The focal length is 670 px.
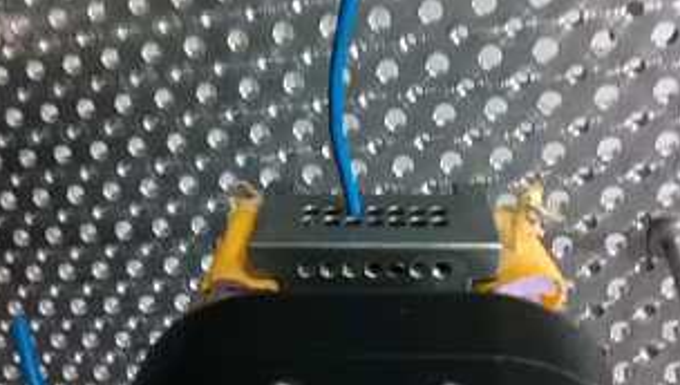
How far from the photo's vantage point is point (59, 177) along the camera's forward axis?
0.328 metres

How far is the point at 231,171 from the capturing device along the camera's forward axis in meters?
0.299

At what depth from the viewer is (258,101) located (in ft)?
0.930

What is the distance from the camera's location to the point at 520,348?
7.8 cm

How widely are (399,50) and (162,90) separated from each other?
107 mm

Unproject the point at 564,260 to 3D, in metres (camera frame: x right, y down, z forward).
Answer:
(0.092, 0.028, 0.270)

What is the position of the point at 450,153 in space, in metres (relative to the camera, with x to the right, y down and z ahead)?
(0.045, -0.016, 0.268)

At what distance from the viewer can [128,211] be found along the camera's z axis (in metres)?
0.322

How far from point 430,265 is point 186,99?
20.3cm

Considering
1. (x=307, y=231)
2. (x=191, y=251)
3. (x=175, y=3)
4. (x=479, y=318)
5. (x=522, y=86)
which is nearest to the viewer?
(x=479, y=318)

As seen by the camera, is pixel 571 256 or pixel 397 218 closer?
pixel 397 218

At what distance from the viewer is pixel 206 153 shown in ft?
0.983

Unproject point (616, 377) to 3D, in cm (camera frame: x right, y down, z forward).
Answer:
(11.8, 7.9, 28.2)

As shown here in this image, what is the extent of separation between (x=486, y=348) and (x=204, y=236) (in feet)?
0.821

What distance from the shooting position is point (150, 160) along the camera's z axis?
0.309 meters

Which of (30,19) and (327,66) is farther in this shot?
(30,19)

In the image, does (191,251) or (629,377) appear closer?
(629,377)

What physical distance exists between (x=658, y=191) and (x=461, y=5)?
103 mm

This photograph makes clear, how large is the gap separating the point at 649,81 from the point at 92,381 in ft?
1.023

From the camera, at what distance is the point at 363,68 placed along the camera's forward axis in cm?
26.6

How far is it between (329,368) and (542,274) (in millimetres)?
56

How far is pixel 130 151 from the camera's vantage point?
310mm

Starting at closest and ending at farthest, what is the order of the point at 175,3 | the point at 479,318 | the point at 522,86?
the point at 479,318 → the point at 522,86 → the point at 175,3
